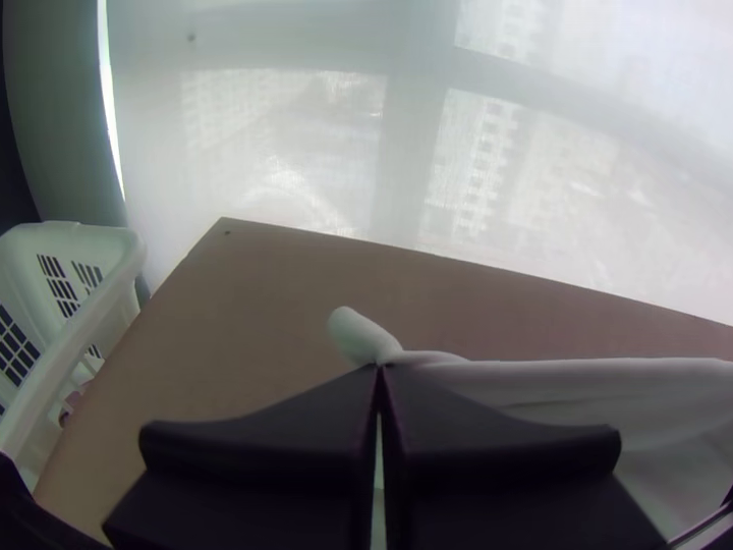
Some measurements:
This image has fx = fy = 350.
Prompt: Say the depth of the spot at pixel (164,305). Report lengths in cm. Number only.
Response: 26.0

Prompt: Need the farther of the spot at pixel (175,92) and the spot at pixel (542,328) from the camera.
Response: spot at pixel (175,92)

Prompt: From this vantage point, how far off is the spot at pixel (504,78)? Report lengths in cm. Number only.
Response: 35.8

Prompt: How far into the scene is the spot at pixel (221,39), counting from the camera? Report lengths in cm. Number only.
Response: 37.8

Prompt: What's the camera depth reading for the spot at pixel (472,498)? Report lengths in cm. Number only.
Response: 3.7

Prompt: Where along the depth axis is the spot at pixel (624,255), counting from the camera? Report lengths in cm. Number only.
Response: 45.8

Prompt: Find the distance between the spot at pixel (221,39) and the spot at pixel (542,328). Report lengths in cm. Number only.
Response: 52.7

